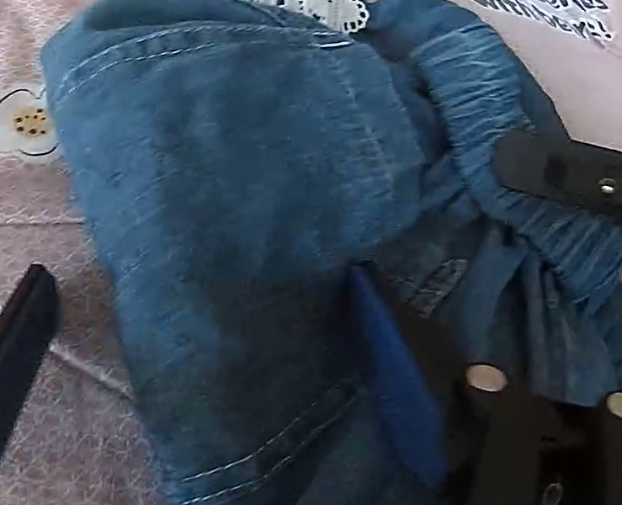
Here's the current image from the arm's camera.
Q: How far away from the viewer does the folded pants at (x=241, y=217) sit?
A: The picture puts the folded pants at (x=241, y=217) at a depth of 10 centimetres.
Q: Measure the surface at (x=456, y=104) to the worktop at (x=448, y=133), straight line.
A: I don't see the worktop anywhere in the frame.
